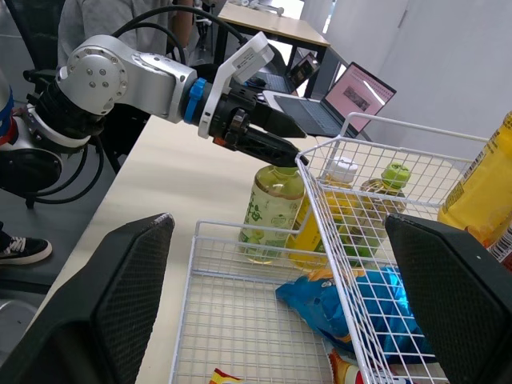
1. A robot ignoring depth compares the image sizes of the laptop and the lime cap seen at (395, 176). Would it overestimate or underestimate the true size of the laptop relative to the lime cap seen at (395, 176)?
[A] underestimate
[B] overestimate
[A]
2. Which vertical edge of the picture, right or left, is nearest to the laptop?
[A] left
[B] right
[B]
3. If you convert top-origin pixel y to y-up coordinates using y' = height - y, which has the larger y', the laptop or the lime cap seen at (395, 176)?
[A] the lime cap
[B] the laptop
[B]
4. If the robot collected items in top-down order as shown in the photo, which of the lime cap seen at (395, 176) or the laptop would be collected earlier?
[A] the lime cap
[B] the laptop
[B]
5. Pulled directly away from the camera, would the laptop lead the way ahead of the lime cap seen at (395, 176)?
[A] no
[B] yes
[B]
